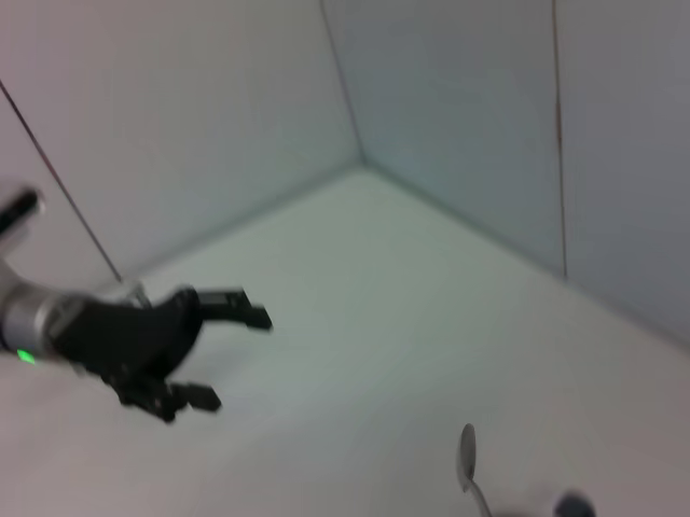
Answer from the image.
* **depth order pixel (306, 207) vs pixel (453, 289) - farther:** Pixel (306, 207).
* **pixel (509, 81) distance to camera:** 58.6 centimetres.
* **pixel (370, 332) z-depth:** 65.8 centimetres.
* **depth to pixel (355, 470):** 53.9 centimetres.
* **pixel (333, 340) camera distance:** 66.1 centimetres.
* **measured depth of pixel (499, 46):** 57.5 centimetres.
